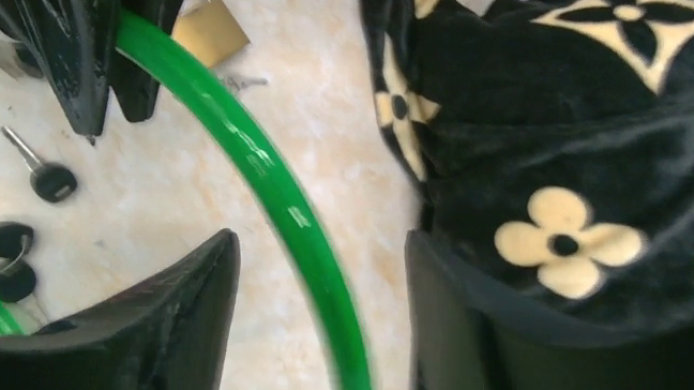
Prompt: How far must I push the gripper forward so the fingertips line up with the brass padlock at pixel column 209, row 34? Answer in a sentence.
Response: Counting only the direction the gripper points, the brass padlock at pixel column 209, row 34 is ahead of the jaw tips by 26.8 centimetres.

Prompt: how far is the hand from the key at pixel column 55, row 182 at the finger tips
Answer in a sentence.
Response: The key at pixel column 55, row 182 sits 27.2 centimetres from the gripper's fingertips.

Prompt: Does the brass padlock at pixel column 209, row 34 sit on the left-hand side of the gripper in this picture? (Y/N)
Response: Y

